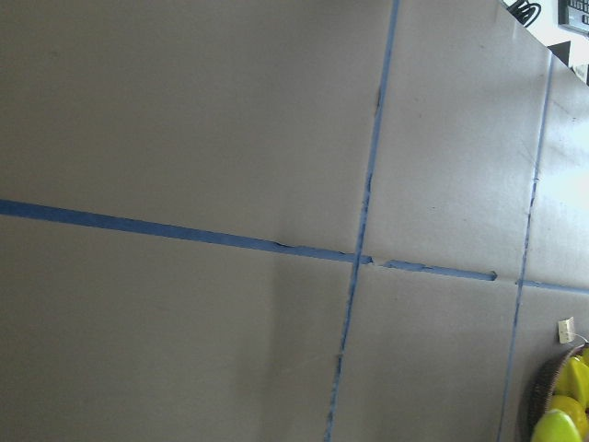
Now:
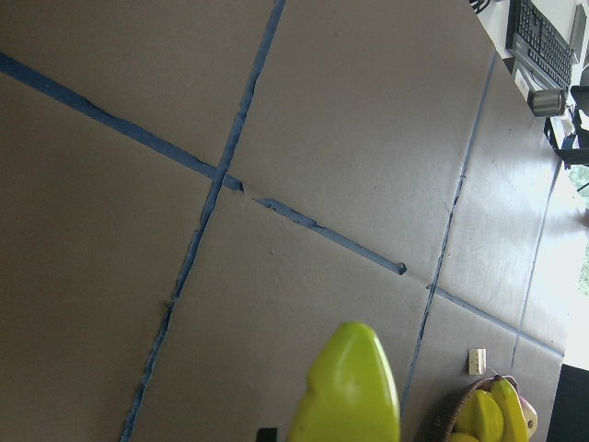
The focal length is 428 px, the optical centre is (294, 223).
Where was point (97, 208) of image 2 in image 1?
[291, 309]
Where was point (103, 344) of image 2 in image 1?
[307, 393]
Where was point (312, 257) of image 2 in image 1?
[425, 291]
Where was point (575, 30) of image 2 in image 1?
out of view
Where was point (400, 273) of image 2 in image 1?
[493, 279]
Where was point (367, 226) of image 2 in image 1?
[462, 252]
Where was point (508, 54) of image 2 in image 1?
[562, 30]
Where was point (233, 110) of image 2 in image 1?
[358, 208]
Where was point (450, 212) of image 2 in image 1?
[528, 214]
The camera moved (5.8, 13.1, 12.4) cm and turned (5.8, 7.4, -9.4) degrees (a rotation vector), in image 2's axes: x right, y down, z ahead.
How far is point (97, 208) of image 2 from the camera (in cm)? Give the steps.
In image 1: (291, 309)
Lens distortion: small
Without the rotation = (291, 309) rotated by (-5.8, -7.4, 9.4) degrees = (216, 350)
Disparity in y = 350 - 208 = 142 px
Pixels from centre = 350 - 223 = 127 px
Depth = (focal length * move down - pixels from centre * move ahead) / disparity = (428 * 13.1 - 127 * 12.4) / 142 = (5606.8 - 1574.8) / 142 = 4032 / 142 = 28.4 cm
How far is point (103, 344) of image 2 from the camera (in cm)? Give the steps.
In image 1: (307, 393)
Lens distortion: small
Without the rotation = (307, 393) rotated by (-5.8, -7.4, 9.4) degrees = (218, 442)
Disparity in x = 218 - 103 = 115 px
Pixels from centre = 218 - 294 = -76 px
Depth = (focal length * move right - pixels from centre * move ahead) / disparity = (428 * 5.8 - (-76) * 12.4) / 115 = (2482.4 - (-942.4)) / 115 = 3424.8 / 115 = 29.8 cm
